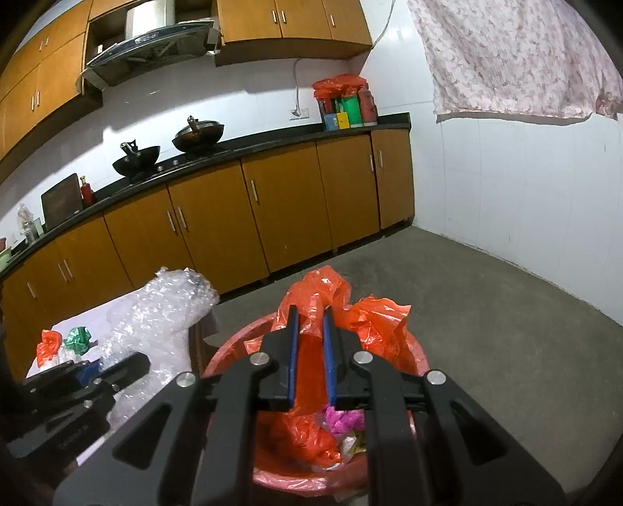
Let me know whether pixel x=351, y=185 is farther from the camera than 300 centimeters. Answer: no
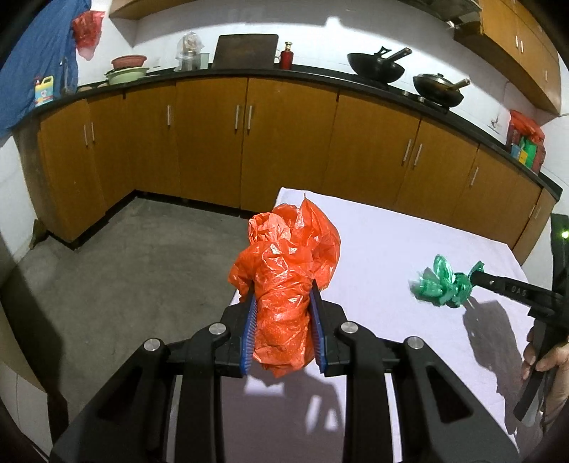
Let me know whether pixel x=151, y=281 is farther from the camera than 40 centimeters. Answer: yes
